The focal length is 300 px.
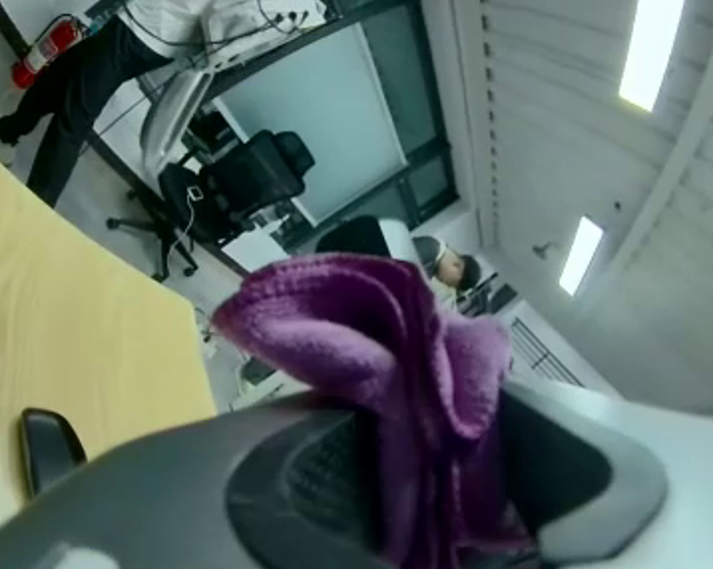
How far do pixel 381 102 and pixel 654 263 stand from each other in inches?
106.00

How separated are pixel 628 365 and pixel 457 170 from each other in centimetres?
320.8

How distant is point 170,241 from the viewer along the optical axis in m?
1.74

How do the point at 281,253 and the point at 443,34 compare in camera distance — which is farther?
the point at 281,253

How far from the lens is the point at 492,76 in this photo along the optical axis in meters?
1.98

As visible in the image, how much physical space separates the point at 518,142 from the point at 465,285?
5.721ft

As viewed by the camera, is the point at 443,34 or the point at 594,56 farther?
the point at 443,34

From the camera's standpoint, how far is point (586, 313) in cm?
287.9

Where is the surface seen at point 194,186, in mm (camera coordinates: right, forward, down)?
(-963, 1656, -535)

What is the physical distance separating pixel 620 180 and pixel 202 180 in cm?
284.9

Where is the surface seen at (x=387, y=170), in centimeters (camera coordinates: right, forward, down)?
(29.3, 296.6, -119.0)

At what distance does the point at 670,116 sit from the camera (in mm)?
876

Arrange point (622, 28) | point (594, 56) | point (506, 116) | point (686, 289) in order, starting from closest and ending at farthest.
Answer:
point (622, 28) → point (594, 56) → point (686, 289) → point (506, 116)

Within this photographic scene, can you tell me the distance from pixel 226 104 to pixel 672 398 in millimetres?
5175

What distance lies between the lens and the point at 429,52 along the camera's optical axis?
6.895 ft

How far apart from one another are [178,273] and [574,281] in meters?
3.08

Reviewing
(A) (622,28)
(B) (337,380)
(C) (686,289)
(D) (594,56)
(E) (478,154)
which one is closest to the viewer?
(B) (337,380)

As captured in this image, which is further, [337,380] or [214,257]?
[214,257]

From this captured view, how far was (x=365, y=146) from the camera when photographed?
8.704ft

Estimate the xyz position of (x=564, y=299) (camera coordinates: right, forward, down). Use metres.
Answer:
(2.581, 3.214, 0.272)

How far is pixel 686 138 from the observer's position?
0.75 m

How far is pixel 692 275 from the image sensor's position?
1.30m

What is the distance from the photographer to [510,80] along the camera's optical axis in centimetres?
182.6
